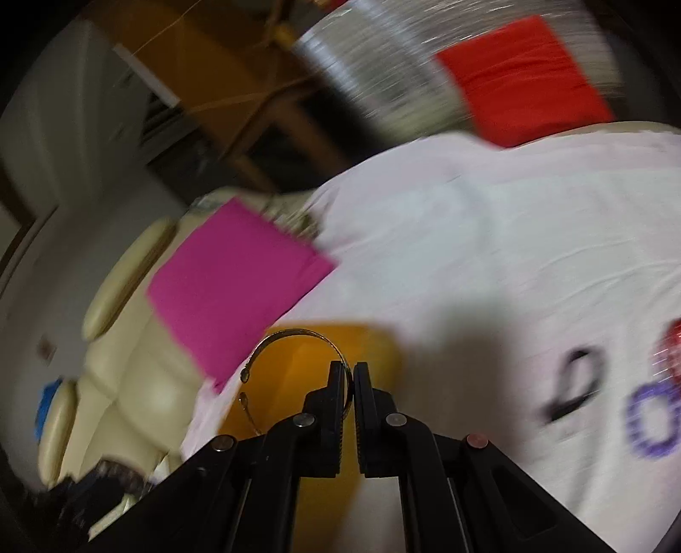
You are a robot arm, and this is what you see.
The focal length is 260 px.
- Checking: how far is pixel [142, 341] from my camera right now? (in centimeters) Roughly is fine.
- 58 centimeters
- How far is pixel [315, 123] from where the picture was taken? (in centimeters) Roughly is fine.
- 74 centimeters
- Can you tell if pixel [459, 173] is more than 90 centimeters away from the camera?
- no
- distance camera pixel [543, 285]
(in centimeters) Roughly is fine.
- 19 centimeters
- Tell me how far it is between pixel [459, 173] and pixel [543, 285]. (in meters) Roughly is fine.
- 0.28 meters
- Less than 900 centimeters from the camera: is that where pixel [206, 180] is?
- yes
